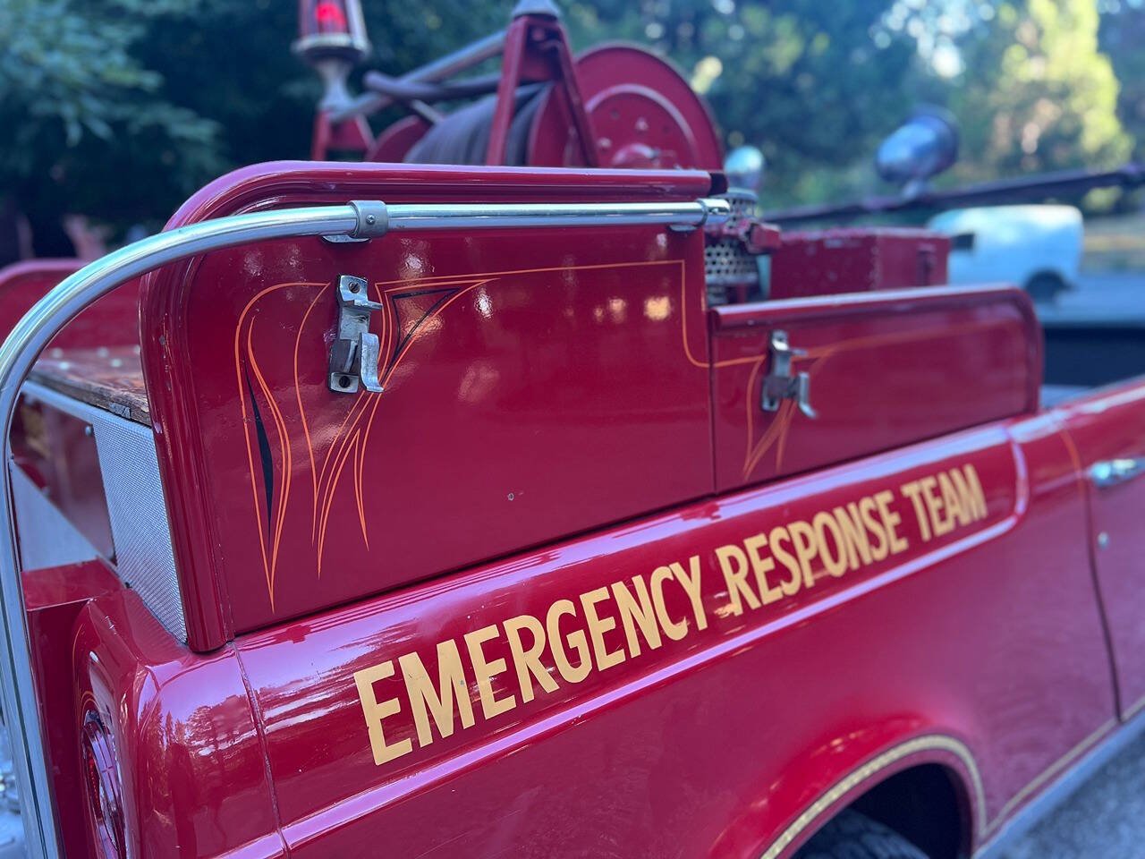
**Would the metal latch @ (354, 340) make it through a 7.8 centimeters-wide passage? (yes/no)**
yes

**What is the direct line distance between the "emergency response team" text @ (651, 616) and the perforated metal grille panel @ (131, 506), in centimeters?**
66.0 centimeters

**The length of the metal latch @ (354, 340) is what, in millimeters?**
131 millimeters

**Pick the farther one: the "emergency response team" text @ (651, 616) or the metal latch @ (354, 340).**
the "emergency response team" text

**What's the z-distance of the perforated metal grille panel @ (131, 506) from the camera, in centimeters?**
138.9 centimeters

